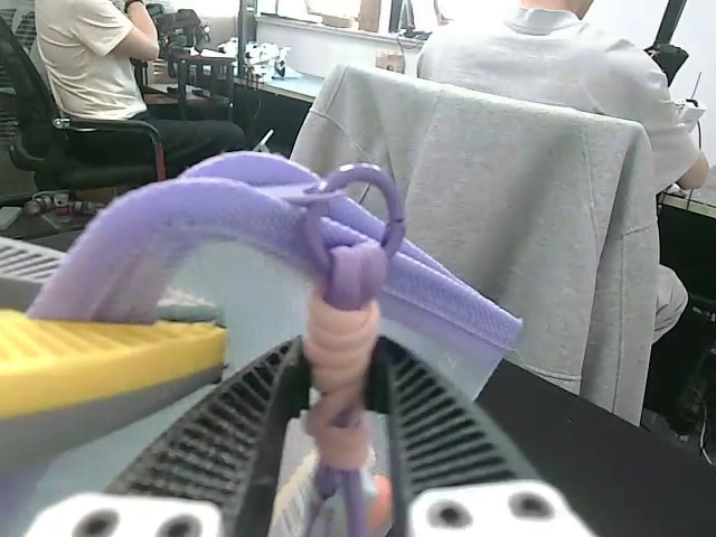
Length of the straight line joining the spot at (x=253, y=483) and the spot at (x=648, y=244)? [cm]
About 58.9 centimetres, straight-line.
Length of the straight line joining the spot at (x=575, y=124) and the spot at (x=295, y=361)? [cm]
About 50.5 centimetres, straight-line.
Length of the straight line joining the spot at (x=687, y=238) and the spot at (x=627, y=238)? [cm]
About 68.3 centimetres, straight-line.
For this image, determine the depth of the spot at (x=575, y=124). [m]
0.526 metres.
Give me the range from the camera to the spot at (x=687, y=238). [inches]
About 43.0 inches from the camera.
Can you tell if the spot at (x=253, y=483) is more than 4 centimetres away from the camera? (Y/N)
Y
